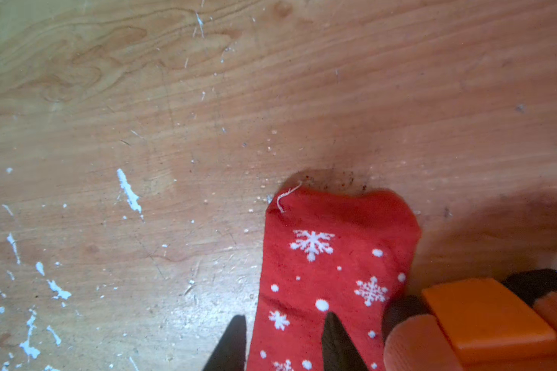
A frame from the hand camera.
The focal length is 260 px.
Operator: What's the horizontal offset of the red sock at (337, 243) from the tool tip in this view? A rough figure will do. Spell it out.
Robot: twenty-seven millimetres to the right
